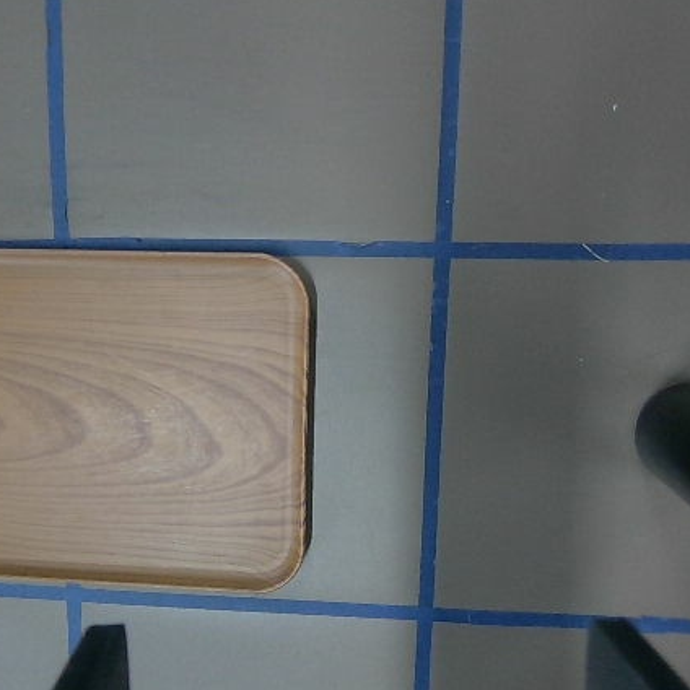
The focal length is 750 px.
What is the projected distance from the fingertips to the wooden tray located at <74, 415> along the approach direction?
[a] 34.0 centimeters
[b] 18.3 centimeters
a
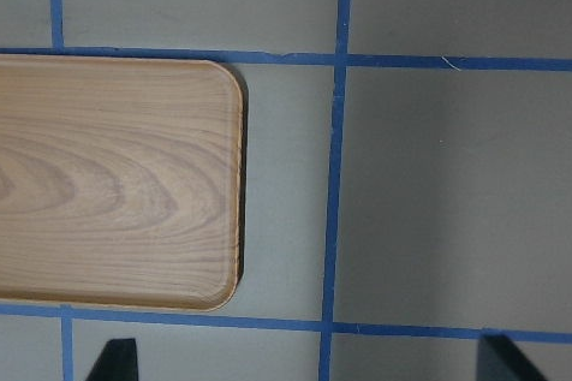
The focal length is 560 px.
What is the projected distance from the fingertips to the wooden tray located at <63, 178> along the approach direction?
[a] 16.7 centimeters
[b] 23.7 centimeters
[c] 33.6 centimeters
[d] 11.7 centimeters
c
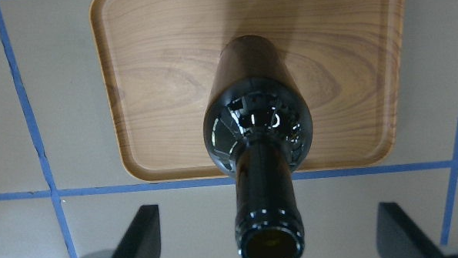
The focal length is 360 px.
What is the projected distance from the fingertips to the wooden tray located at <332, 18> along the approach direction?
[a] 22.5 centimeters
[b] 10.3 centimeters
a
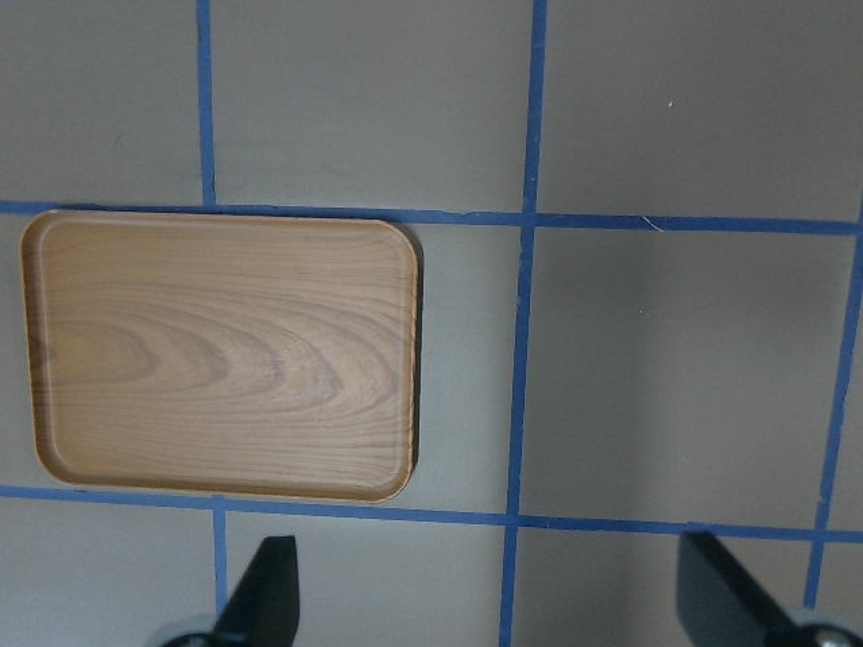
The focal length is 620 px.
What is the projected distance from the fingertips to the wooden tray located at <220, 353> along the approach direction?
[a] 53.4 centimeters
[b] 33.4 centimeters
b
